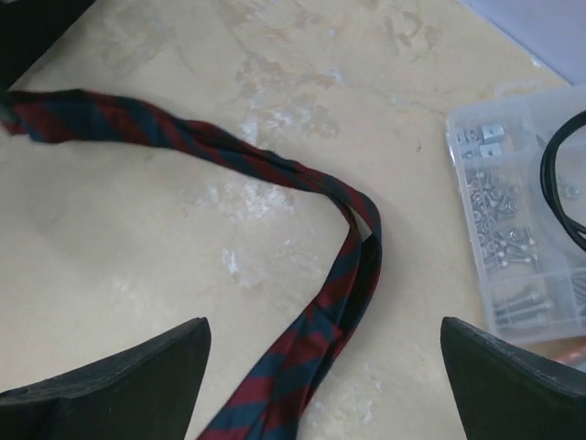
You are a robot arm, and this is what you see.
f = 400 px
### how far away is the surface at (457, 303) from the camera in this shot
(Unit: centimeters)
34.5 cm

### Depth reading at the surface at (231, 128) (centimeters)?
41.1 cm

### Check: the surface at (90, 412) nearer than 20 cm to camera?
yep

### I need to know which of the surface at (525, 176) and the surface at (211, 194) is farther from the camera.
the surface at (211, 194)

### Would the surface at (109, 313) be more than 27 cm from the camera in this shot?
yep

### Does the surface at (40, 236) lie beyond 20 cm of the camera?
yep

